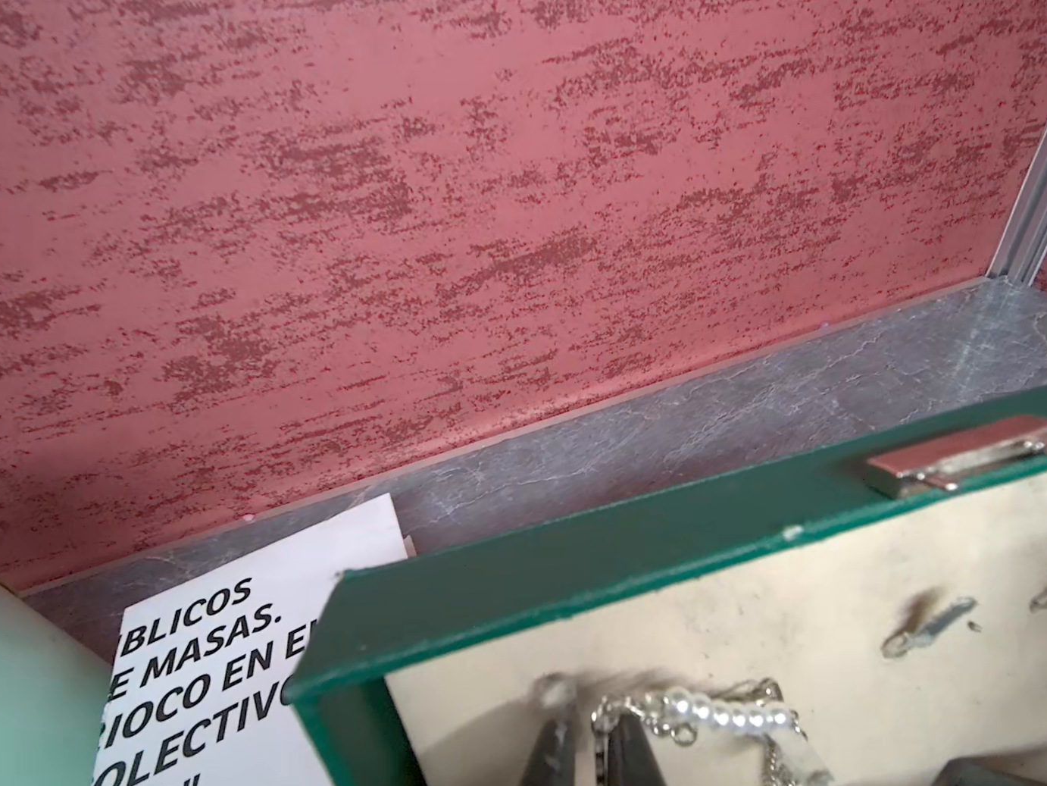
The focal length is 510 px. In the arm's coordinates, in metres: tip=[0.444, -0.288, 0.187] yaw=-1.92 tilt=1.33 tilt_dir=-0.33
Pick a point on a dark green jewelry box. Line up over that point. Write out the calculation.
Dark green jewelry box: at (411, 611)
Where the gripper would land: (595, 761)
Error right in the image ≈ -0.026 m
Error up in the image ≈ 0.008 m
Image right, in the arm's axes = (cos(yaw), sin(yaw)) = (cos(-1.92), sin(-1.92)) = (-0.342, -0.940)
Image up, in the arm's axes = (-sin(yaw), cos(yaw)) = (0.940, -0.342)
Move = error right × image right + error up × image up = -0.026 × (-0.342, -0.940) + 0.008 × (0.940, -0.342) = (0.016, 0.022) m
New position = tip + move = (0.444, -0.288) + (0.016, 0.022) = (0.460, -0.266) m
Length of the move = √(0.016² + 0.022²) = 0.027 m
Lined up before the move (within 0.02 m)? 0.027 ≥ 0.02, so no
